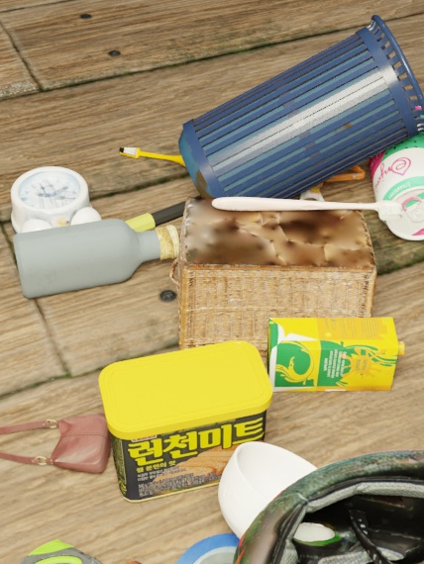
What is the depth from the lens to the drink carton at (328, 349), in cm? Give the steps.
Edges: (267, 354), (403, 352)
Actual span across the line of sight ~ 12.6 cm
Apparent span = sqrt((403 - 267)**2 + (354 - 352)**2) = 136 px
Focal length ~ 910 px
Distance = focal length * actual span / apparent span = 910 * 12.6 / 136 = 84.3 cm
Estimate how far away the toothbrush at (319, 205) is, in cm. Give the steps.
Edges: (211, 204), (403, 211)
Actual span across the line of sight ~ 18.1 cm
Apparent span = sqrt((403 - 211)**2 + (211 - 204)**2) = 192 px
Distance = focal length * actual span / apparent span = 910 * 18.1 / 192 = 85.8 cm
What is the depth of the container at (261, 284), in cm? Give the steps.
Edges: (171, 275), (376, 275)
Actual span across the line of sight ~ 19.8 cm
Apparent span = 376 - 171 = 205 px
Distance = focal length * actual span / apparent span = 910 * 19.8 / 205 = 87.9 cm
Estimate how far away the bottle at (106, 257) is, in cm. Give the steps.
Edges: (16, 267), (178, 240)
Actual span across the line of sight ~ 16.6 cm
Apparent span = sqrt((178 - 16)**2 + (267 - 240)**2) = 164 px
Distance = focal length * actual span / apparent span = 910 * 16.6 / 164 = 92.1 cm
